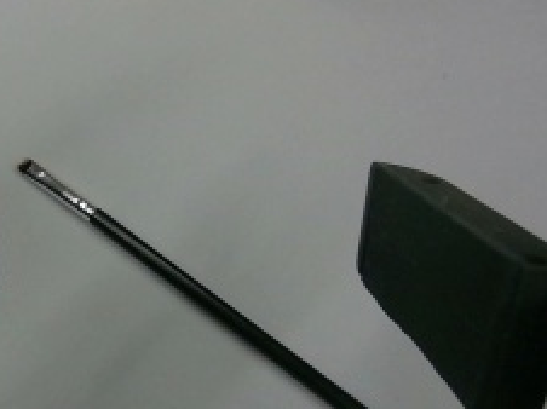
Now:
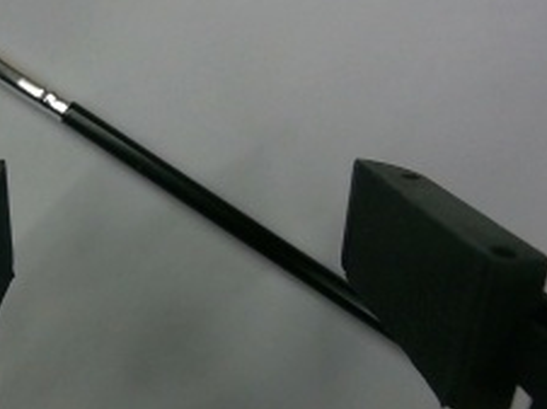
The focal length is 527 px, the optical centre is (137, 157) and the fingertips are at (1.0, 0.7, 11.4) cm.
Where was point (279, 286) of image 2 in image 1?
[268, 376]
